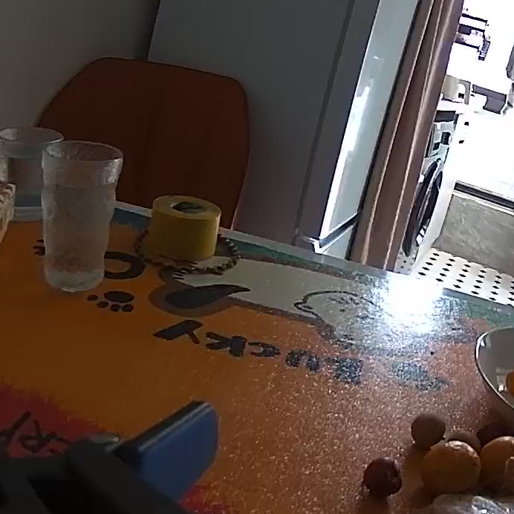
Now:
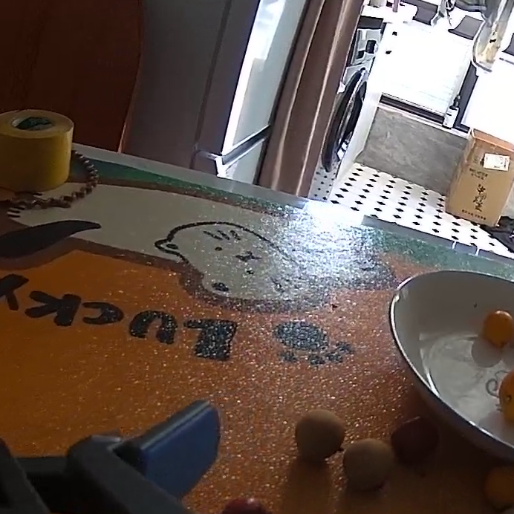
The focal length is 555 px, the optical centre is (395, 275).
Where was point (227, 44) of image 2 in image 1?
[325, 137]
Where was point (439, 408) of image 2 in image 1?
[510, 414]
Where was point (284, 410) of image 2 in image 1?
[401, 417]
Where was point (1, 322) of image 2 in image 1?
[189, 351]
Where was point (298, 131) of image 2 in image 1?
[384, 217]
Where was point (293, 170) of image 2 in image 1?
[379, 254]
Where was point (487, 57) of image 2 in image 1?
out of view
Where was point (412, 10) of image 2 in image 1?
[482, 100]
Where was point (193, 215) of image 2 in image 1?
[319, 285]
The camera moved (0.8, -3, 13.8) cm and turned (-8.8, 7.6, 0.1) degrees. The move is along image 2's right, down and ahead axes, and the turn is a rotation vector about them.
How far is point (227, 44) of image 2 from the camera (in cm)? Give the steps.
Match in image 1: (325, 137)
Lens distortion: too large to triangulate
Estimated depth ≈ 89.4 cm
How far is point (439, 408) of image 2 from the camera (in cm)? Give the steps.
Match in image 1: (510, 414)
Lens distortion: small
Corrected for the turn = (510, 414) rotated by (8.8, -7.6, -0.1) degrees = (433, 324)
Disparity in y = 324 − 408 = -84 px
Pixels from centre = 324 − 275 = 49 px
Depth = (focal length × move down − pixels from centre × move ahead) ÷ disparity = (555 × (-3) − 49 × 13.8) ÷ (-84) = (-1665 − 676.2) ÷ (-84) = -2341.2 ÷ (-84) = 27.9 cm
